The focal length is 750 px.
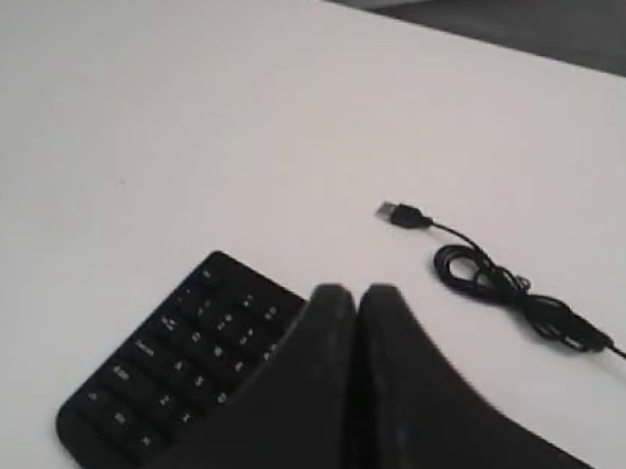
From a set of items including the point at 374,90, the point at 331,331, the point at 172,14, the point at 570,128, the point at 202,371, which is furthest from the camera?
the point at 172,14

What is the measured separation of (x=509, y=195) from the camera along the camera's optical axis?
507 mm

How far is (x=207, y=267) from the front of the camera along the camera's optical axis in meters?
0.495

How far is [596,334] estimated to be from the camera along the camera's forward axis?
0.416 m

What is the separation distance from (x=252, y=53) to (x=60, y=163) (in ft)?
0.644

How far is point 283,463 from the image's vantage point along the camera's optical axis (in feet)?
0.223

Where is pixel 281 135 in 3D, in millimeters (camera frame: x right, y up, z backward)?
(-25, 80, -600)

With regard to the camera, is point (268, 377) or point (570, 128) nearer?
point (268, 377)

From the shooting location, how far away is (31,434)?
0.466 m

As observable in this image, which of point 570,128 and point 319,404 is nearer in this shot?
point 319,404

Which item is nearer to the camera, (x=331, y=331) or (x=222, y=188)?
(x=331, y=331)

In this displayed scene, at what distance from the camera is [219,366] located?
17.44 inches

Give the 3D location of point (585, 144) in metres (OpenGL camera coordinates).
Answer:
(0.194, 0.064, -0.523)

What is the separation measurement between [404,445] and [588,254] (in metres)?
0.422

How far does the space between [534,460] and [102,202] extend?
55.8cm

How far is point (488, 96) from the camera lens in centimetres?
57.9

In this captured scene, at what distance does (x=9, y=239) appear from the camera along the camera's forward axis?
58.8cm

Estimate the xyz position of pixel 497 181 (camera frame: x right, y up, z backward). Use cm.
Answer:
(12.9, 3.7, -51.7)

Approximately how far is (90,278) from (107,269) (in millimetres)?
13

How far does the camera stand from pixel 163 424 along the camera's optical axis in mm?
430

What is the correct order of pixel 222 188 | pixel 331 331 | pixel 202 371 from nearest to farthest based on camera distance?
pixel 331 331 < pixel 202 371 < pixel 222 188

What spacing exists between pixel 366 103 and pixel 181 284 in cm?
21.8

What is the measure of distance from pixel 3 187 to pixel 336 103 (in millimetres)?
282
